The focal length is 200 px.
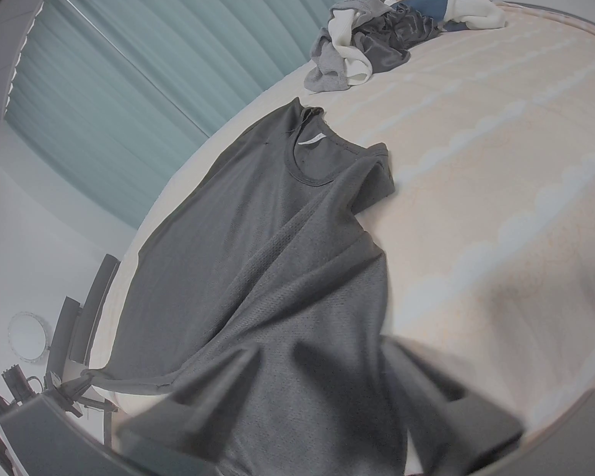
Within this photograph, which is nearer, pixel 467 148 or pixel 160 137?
pixel 467 148

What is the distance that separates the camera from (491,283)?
0.06 m

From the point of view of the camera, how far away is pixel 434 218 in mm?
95

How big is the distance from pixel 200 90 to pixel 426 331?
188.0 centimetres

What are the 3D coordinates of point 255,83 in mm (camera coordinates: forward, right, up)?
(1273, -340, 1174)

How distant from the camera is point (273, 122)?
1.068 ft

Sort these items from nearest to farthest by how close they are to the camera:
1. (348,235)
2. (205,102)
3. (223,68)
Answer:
(348,235) → (223,68) → (205,102)

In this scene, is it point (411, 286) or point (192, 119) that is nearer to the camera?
point (411, 286)

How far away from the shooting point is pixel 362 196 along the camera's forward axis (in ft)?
0.48

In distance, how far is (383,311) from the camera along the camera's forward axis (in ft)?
0.32

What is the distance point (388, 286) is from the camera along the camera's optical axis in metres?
0.10

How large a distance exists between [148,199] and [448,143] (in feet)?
8.64

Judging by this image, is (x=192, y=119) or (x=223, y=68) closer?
(x=223, y=68)

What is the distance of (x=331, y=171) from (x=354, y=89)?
0.634ft

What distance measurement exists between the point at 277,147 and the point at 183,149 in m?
1.80

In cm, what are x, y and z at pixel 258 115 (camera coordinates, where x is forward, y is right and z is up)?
(59.0, -13.3, 40.2)

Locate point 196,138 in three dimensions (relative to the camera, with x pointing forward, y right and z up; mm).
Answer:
(1543, -897, 866)

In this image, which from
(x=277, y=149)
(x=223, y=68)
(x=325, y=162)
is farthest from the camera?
(x=223, y=68)

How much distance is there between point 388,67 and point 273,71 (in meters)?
1.42

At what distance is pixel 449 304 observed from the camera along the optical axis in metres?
0.07

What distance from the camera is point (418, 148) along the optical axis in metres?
0.13

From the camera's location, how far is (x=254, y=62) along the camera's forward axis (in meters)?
1.16

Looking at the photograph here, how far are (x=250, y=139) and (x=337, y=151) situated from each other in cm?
21.0
